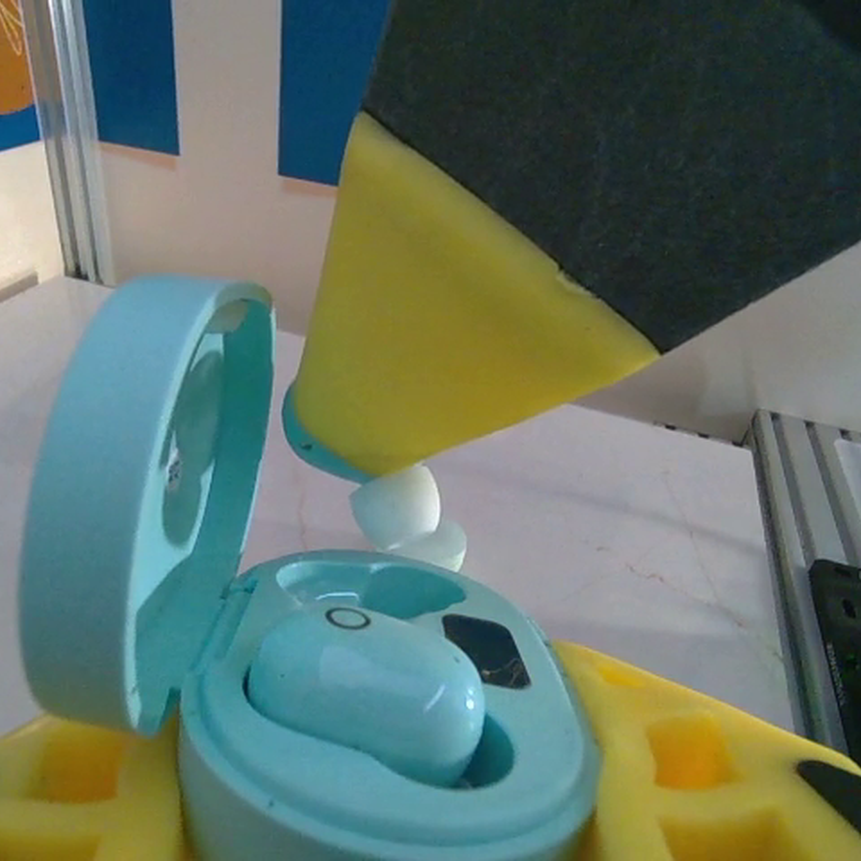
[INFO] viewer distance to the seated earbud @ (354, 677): 5.9 cm
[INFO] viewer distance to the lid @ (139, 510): 4.4 cm
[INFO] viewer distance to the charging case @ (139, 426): 4.5 cm
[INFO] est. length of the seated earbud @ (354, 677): 2.0 cm
